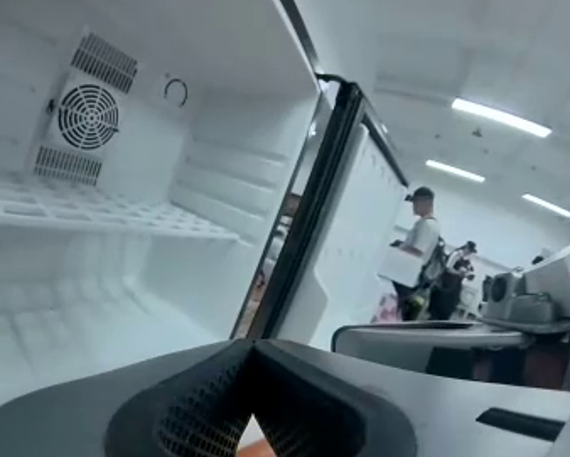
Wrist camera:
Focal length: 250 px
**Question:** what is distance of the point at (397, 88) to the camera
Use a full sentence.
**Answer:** The distance between the lens and the point at (397, 88) is 361.3 cm.

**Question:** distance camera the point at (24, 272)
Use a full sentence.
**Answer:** In camera coordinates, the point at (24, 272) has a depth of 22.5 cm.

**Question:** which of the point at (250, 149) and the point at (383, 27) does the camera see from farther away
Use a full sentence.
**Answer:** As for the point at (250, 149) and the point at (383, 27), the farther away is the point at (383, 27).

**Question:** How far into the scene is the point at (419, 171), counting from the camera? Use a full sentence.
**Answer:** The point at (419, 171) sits 483.5 cm from the camera.

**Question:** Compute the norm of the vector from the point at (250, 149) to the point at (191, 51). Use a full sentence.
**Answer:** The point at (191, 51) lies at a distance from the point at (250, 149) of about 16.2 cm.

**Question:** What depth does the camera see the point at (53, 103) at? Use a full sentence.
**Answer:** Along the camera's viewing axis, the point at (53, 103) is 19.6 cm out.

